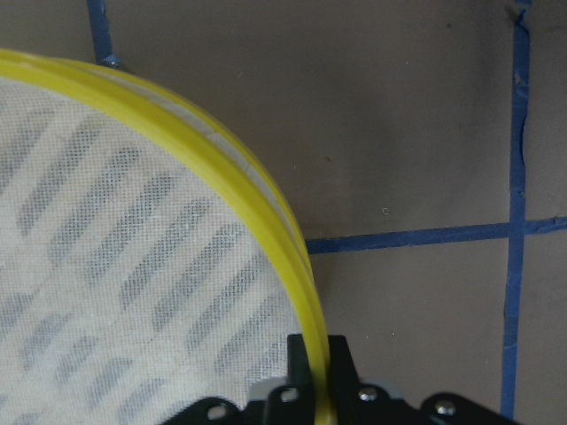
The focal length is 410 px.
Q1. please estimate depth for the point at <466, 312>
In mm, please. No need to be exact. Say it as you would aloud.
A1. two hundred seventy-six millimetres

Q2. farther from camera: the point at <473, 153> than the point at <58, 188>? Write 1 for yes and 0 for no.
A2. 1

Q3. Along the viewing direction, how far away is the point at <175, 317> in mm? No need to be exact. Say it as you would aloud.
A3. one hundred sixty-three millimetres

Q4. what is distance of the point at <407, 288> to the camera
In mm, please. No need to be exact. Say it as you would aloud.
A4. two hundred seventy-one millimetres

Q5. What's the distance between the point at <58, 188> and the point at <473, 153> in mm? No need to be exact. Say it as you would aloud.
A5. two hundred twenty-four millimetres

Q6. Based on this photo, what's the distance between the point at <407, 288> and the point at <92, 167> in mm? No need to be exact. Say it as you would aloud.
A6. two hundred five millimetres

